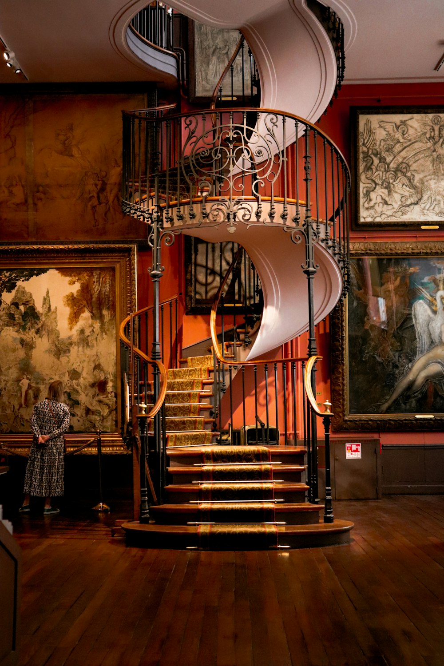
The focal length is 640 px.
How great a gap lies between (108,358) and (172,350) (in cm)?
78

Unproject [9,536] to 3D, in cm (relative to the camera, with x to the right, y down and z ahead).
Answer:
(-73, 70, 219)

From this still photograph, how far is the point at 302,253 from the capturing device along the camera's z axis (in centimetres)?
631

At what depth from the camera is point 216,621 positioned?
122 inches

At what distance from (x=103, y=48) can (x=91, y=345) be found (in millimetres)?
3374

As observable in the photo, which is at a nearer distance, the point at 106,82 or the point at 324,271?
the point at 324,271

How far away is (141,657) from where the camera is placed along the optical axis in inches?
105

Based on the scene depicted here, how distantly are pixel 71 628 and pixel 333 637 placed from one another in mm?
1210

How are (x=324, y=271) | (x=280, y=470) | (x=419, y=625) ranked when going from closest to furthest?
(x=419, y=625) → (x=280, y=470) → (x=324, y=271)

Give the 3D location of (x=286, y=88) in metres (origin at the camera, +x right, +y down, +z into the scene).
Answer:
(0.69, -2.62, 6.83)

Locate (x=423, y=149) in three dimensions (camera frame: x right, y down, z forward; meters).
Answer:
(2.47, -2.25, 7.84)

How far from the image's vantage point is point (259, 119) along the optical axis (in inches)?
261

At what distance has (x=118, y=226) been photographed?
25.2 feet

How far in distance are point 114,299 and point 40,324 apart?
91cm

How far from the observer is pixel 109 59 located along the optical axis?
742 centimetres

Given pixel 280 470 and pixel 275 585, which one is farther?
pixel 280 470

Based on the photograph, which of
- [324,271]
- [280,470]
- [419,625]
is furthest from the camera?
[324,271]

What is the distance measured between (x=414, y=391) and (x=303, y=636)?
5138mm

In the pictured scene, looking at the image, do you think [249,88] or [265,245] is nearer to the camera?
[265,245]

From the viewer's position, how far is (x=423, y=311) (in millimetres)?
7660

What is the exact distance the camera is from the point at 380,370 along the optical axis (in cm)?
762

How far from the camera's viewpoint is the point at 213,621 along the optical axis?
3.09 m

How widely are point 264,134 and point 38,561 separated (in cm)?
478
